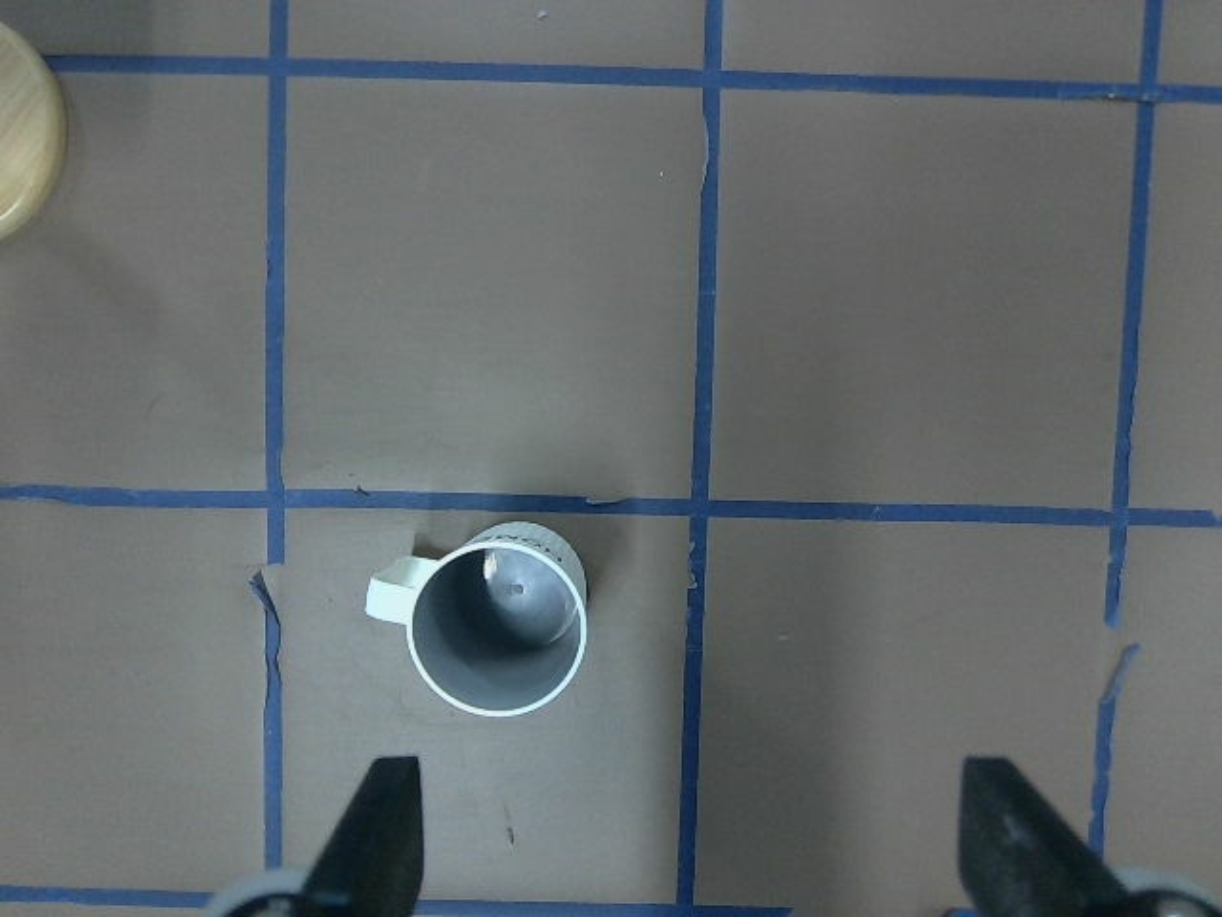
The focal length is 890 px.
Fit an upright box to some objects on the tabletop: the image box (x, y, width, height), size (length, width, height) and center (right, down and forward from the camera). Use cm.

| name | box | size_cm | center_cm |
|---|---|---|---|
| white mug | [365, 522, 221, 194] | [9.7, 8.4, 8.5] | [-5.7, 8.0, 45.7] |

